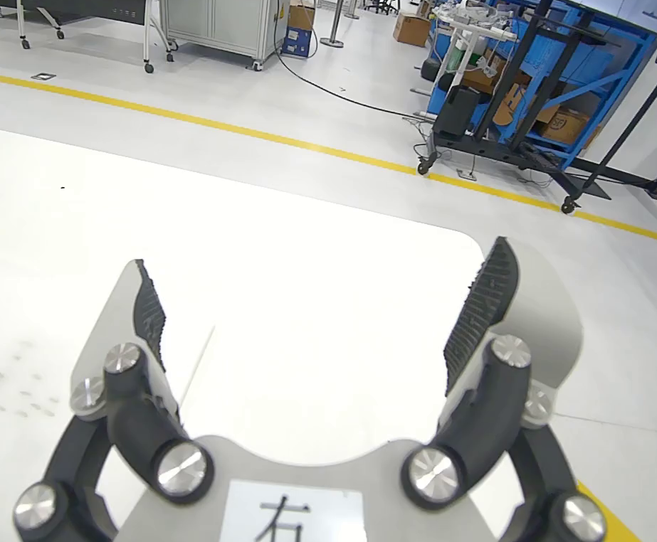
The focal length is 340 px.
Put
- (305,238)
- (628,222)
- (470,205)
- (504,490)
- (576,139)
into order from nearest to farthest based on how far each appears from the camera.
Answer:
(504,490)
(305,238)
(470,205)
(628,222)
(576,139)

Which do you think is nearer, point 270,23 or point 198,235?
point 198,235

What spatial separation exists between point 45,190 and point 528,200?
2448 mm

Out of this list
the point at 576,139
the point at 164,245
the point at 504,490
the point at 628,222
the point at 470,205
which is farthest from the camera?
the point at 576,139

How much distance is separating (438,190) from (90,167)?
1.917 meters

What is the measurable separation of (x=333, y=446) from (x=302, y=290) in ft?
0.520

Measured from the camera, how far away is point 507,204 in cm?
209.7

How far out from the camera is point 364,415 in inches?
12.32

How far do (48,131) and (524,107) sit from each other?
2.939 meters

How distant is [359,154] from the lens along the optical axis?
6.995 ft

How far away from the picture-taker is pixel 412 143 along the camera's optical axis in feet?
7.872

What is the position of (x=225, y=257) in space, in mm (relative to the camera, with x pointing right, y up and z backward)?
(-116, 17, -389)

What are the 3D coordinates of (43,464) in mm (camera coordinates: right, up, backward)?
(-199, -138, -220)

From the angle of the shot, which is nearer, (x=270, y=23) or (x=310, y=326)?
(x=310, y=326)

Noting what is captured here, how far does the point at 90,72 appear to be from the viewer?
7.131 ft

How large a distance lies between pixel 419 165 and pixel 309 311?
1.973m

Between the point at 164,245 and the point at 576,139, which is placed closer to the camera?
the point at 164,245

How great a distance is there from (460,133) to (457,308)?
1.997m

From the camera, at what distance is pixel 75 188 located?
1.301 ft

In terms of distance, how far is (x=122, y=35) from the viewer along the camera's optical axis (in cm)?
276.7

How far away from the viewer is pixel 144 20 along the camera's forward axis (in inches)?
88.72

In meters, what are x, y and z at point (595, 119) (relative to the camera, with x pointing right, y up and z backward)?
(1.909, 1.073, -2.401)

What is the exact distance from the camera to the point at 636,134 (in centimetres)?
249.3
